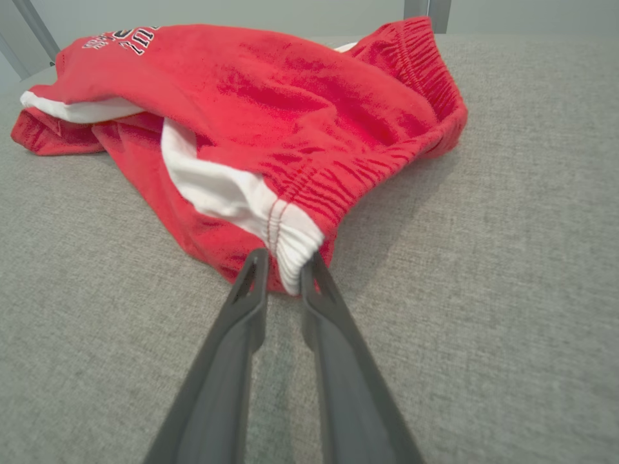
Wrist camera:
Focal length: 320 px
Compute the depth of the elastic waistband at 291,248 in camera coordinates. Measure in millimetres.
91 millimetres from the camera.
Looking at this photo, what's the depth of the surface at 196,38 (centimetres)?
Roughly 17.7 centimetres.
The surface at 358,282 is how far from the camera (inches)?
It's 4.8 inches away.
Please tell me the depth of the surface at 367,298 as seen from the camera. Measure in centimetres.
Somewhere near 11.9 centimetres.
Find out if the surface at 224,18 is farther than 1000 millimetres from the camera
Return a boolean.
false
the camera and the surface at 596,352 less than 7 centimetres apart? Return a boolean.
false
